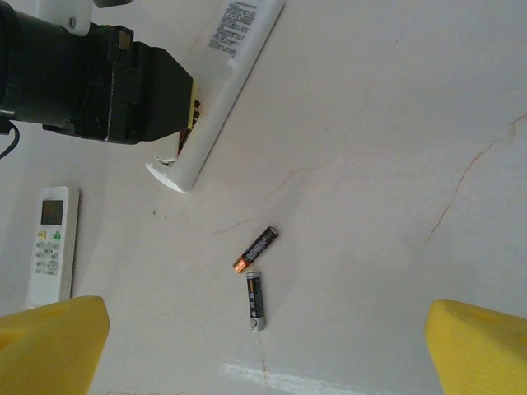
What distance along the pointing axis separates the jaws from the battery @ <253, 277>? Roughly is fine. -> 12 cm
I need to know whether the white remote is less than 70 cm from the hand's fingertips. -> Yes
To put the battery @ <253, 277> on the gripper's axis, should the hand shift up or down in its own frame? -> Down
